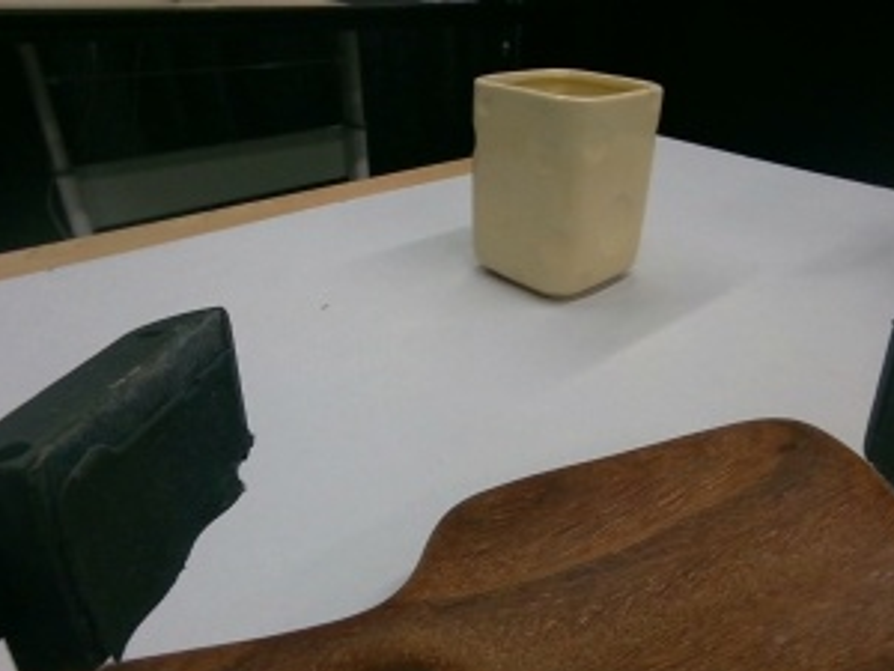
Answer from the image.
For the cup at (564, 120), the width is ninety-nine millimetres.
